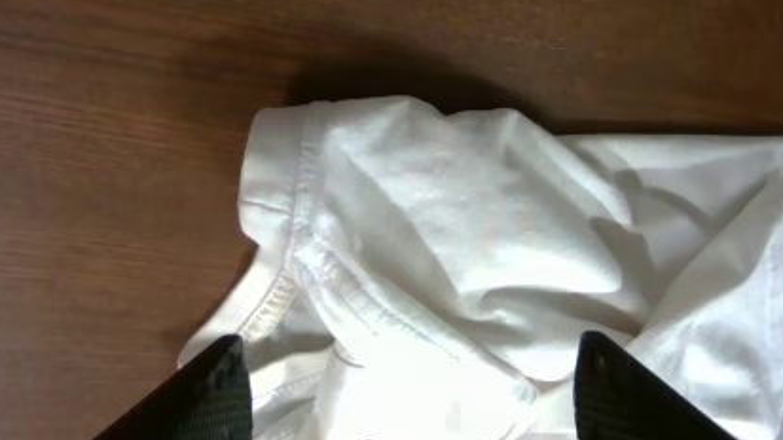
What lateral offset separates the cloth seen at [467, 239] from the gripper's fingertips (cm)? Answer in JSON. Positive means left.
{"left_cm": -1.8}
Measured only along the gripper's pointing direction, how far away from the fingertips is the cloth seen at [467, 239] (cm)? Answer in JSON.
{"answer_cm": 10.9}
